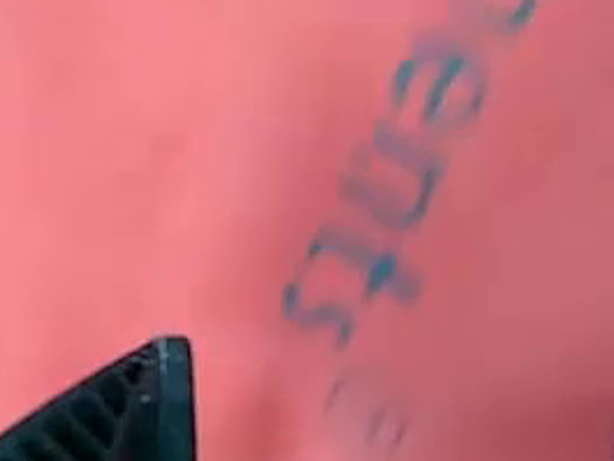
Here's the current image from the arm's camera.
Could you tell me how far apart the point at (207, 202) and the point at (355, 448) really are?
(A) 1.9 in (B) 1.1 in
A

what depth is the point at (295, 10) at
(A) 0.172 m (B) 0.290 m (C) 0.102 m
A

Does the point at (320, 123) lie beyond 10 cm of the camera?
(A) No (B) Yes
B

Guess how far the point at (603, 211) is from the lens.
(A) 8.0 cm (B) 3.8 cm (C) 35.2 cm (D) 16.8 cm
D

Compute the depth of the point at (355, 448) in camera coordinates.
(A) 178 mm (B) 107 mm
A

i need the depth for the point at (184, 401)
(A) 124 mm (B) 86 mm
A

